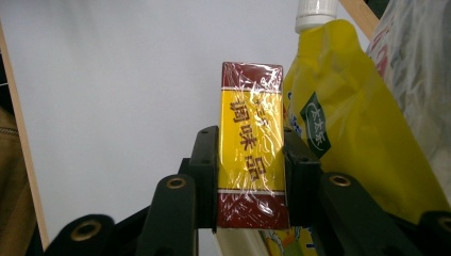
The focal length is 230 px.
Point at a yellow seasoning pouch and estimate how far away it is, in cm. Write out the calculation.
Position in the image: (251, 180)
Edge pixels: (253, 227), (256, 64)
Span in pixels = √((256 - 253)² + (227 - 64)²) = 163 px
True span ≈ 6.2 cm
Distance from the camera = focal length · true span / span in pixels = 230 · 6.2 / 163 = 8.7 cm
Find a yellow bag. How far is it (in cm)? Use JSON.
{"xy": [344, 114], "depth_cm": 9.5}
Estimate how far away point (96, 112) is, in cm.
28.1
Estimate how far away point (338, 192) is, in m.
0.064
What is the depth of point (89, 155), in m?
0.263
